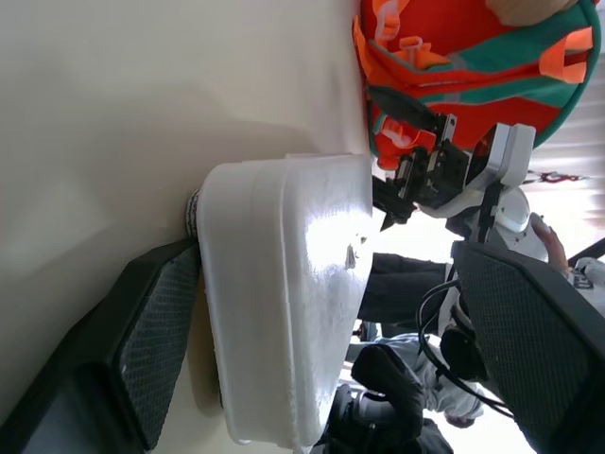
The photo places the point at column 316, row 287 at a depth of nine centimetres.
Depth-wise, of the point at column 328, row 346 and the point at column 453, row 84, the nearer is the point at column 328, row 346.
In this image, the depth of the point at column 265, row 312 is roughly nine centimetres.
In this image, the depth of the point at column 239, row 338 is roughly nine centimetres.
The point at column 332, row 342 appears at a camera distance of eleven centimetres.
